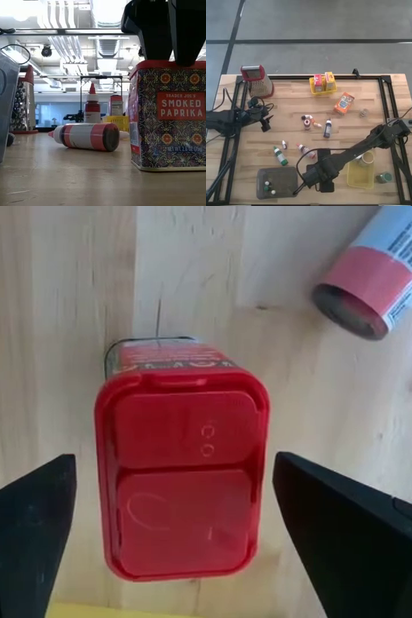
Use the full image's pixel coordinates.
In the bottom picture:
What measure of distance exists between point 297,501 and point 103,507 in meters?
0.05

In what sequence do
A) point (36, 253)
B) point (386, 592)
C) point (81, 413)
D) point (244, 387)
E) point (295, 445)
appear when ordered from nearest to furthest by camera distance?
point (386, 592)
point (244, 387)
point (36, 253)
point (81, 413)
point (295, 445)

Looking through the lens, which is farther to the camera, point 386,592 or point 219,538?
point 219,538

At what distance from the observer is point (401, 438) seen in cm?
21.2

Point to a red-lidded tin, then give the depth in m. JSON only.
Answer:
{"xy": [179, 481], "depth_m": 0.101}

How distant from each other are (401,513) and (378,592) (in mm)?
15

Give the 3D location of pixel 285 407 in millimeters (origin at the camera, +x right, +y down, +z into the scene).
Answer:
(38, -3, 192)

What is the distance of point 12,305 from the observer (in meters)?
0.15

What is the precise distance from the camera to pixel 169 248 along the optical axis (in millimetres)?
158

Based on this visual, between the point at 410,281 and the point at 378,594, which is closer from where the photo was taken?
the point at 378,594

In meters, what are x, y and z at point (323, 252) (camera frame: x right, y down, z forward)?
(0.051, -0.071, 0.173)

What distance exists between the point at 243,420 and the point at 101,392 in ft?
0.12

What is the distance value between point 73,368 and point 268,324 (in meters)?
0.09

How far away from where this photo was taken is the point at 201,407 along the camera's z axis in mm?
97

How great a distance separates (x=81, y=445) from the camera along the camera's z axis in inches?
6.93

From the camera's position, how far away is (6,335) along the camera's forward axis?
0.15m

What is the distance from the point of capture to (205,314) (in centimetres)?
17.0

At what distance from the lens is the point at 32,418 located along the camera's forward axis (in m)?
0.17
